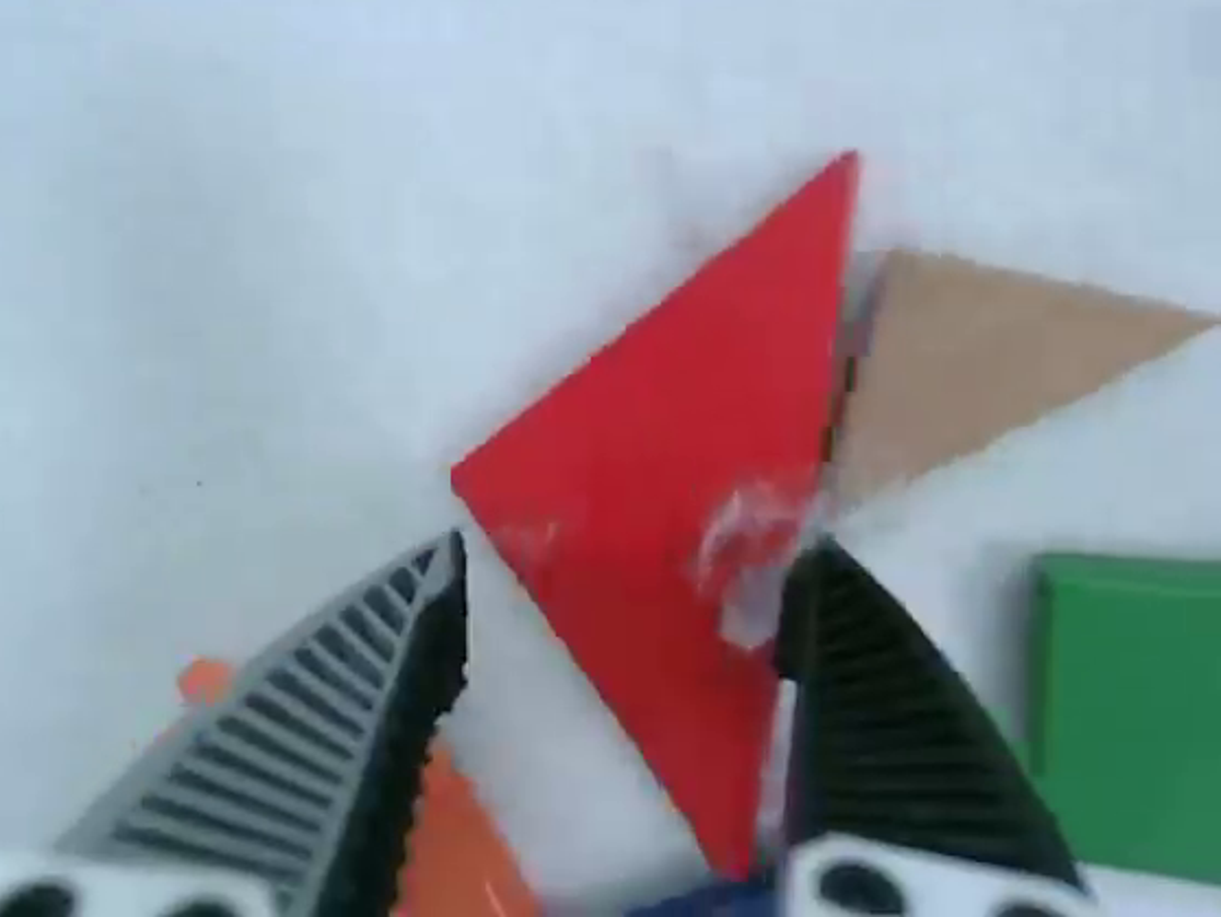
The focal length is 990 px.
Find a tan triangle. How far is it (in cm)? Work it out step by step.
Pixel: (983, 357)
Edges: (944, 253), (1031, 423)
Apparent size = sqrt((1031 - 944)^2 + (423 - 253)^2) = 191 px
True size: about 2.2 cm
Depth = focal length * true size / apparent size = 990 * 2.2 / 191 = 11.4 cm
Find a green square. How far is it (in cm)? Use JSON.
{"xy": [1130, 679], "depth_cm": 11.7}
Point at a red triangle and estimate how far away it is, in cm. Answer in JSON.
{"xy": [664, 478], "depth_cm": 13.2}
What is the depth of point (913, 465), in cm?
12.0
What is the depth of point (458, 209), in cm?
13.7
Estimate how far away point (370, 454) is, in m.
0.150
